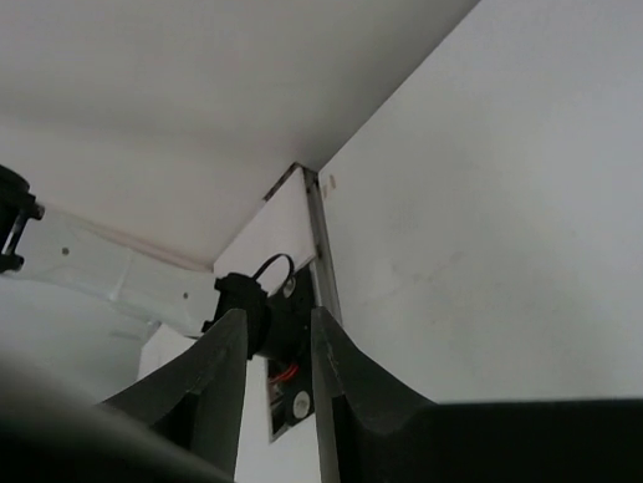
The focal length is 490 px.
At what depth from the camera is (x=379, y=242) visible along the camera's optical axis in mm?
561

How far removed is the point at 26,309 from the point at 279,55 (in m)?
0.774

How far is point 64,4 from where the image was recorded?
1.885ft

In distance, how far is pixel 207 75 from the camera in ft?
2.203

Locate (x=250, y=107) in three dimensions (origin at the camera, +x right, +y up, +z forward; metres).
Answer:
(-0.104, 0.195, 0.717)

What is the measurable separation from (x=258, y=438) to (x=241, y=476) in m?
0.052

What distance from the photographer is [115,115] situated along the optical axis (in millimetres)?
688

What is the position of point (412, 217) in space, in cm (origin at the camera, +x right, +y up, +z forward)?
(9.6, 2.6, 53.0)

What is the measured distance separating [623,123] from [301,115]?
45.6 cm

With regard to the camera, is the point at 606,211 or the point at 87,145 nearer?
the point at 606,211

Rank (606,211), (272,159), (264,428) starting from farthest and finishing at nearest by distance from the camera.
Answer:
(272,159) → (264,428) → (606,211)

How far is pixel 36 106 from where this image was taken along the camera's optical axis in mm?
659

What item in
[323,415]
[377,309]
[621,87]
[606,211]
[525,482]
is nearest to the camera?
[525,482]

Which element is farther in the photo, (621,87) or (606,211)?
(621,87)

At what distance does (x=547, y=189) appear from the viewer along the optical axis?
0.409 meters

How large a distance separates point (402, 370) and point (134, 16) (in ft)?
1.711

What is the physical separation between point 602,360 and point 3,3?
70.5cm

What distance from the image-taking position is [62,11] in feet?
1.902

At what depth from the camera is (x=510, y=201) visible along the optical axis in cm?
43.4

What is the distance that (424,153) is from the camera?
552 mm

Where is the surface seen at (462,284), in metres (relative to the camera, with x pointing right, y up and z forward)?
(0.125, -0.038, 0.443)

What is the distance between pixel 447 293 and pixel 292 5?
414 mm

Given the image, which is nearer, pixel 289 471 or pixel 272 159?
pixel 289 471
